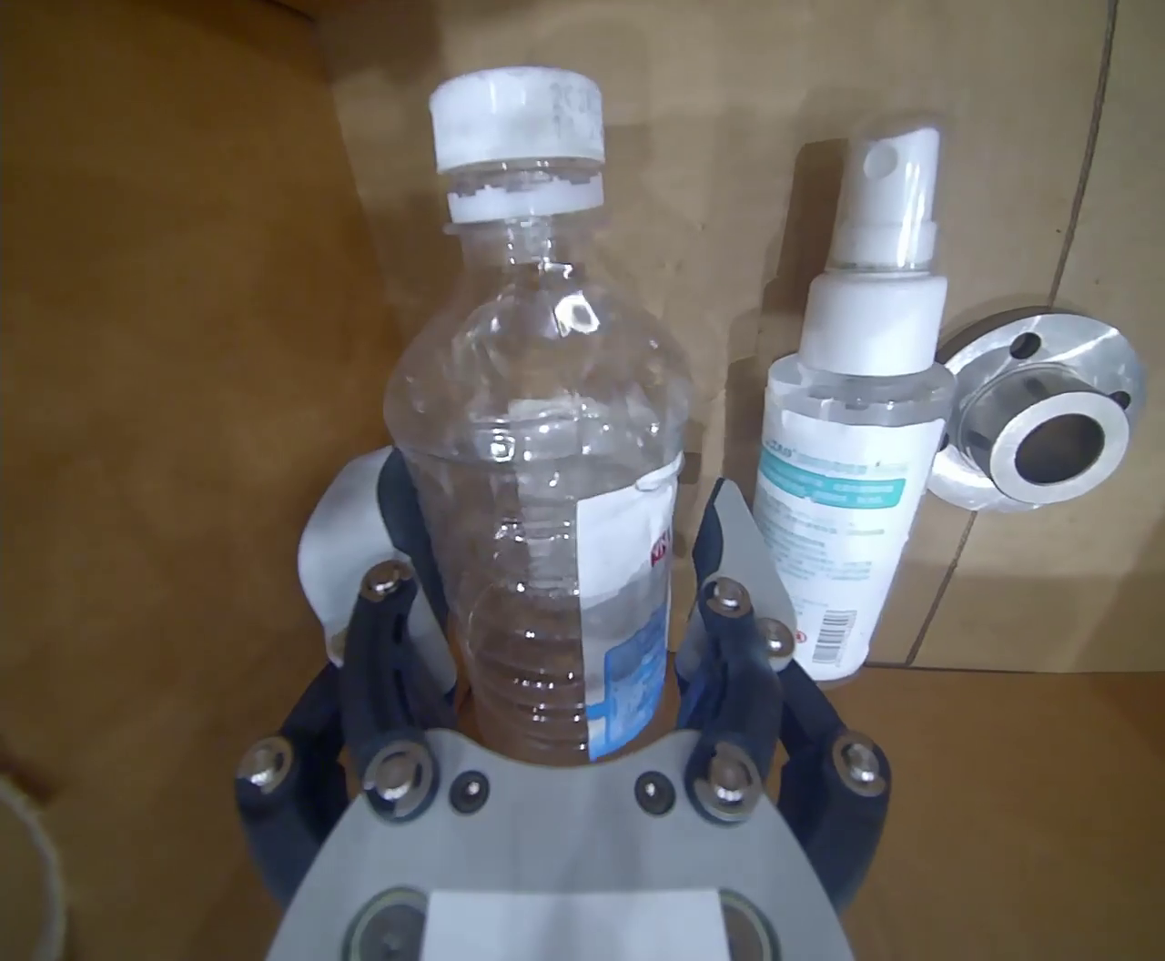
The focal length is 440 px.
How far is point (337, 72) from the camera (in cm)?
9.9
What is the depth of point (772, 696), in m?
0.072
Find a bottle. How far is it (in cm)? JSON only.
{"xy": [859, 409], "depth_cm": 8.9}
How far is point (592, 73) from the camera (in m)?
0.093
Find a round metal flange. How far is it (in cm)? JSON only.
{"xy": [1021, 381], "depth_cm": 9.8}
